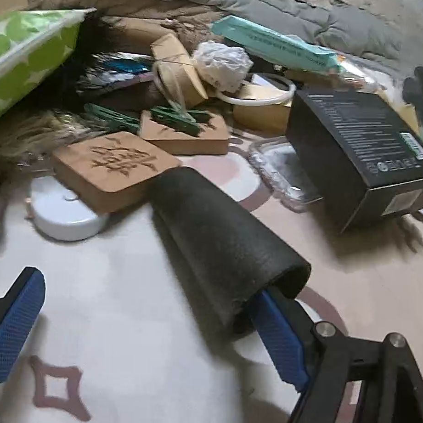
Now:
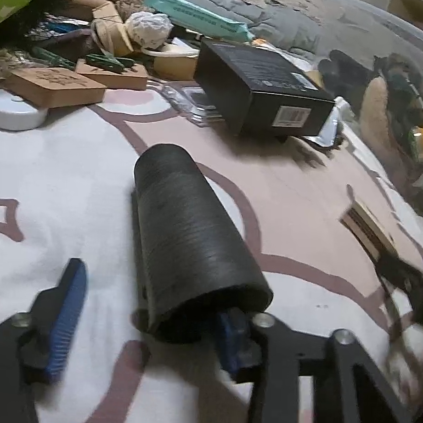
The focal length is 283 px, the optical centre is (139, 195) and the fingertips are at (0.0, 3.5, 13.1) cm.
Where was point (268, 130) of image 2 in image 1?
[375, 219]
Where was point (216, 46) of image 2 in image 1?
[313, 100]
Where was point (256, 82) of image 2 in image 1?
[370, 169]
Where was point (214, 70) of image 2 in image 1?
[312, 130]
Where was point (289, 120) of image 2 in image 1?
[399, 205]
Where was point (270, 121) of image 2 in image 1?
[380, 212]
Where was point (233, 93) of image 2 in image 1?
[340, 176]
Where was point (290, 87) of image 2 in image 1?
[405, 165]
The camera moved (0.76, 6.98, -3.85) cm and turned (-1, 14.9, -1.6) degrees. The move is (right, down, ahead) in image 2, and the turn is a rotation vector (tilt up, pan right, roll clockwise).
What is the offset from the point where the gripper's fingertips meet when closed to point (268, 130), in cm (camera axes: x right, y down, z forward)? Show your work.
In image 1: (375, 219)
Lens distortion: too large to triangulate
Estimated depth ~ 21.0 cm
Right of the camera ~ 10.5 cm
Down from the camera ~ -5.3 cm
Offset = (right, down, depth) - fingertips = (10.5, -5.3, 21.0) - (0.0, 3.5, 13.1) = (10.5, -8.8, 7.9) cm
Between the fingers? no
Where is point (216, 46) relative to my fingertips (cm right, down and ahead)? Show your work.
In image 1: (313, 100)
Lens distortion: too large to triangulate
Estimated depth ~ 22.7 cm
Right of the camera ~ 7.0 cm
Down from the camera ~ -13.7 cm
Offset = (right, down, depth) - fingertips = (7.0, -13.7, 22.7) - (0.0, 3.5, 13.1) = (7.0, -17.2, 9.6) cm
Between the fingers? no
